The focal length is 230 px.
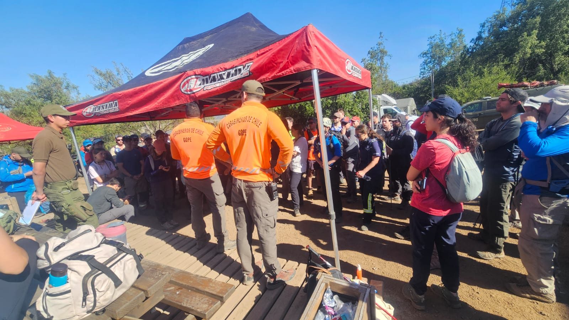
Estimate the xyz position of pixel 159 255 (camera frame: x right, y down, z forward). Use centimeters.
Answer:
(-174, 132, 315)

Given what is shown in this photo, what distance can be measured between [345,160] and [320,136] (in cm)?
231

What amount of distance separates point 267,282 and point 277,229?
1.86 meters

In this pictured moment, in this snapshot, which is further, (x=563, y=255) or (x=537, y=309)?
(x=563, y=255)

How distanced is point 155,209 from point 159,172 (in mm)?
774

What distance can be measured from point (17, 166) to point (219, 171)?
14.7 feet

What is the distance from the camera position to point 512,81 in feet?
58.4

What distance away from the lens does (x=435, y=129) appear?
2.01 meters

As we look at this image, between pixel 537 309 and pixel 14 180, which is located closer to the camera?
pixel 537 309

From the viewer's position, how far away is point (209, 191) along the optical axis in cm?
295

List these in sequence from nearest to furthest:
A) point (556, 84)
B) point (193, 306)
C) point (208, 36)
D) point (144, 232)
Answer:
point (193, 306) < point (144, 232) < point (208, 36) < point (556, 84)

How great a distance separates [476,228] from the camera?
11.9 ft

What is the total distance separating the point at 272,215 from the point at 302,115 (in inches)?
388

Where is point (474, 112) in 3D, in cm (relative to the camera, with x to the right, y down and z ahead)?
(1050, -260, 1252)

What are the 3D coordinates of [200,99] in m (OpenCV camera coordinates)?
(-1.12, -0.81, 3.01)

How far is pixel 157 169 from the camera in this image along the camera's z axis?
4570 millimetres

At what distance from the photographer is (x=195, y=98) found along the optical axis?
302 centimetres

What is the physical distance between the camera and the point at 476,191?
1796 mm

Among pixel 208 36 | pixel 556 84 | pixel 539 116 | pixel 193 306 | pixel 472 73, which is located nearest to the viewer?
pixel 193 306

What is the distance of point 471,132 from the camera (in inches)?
72.3

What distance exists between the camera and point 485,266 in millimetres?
2799

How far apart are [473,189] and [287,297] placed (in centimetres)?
185

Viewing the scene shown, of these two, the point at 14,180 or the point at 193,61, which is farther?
the point at 14,180
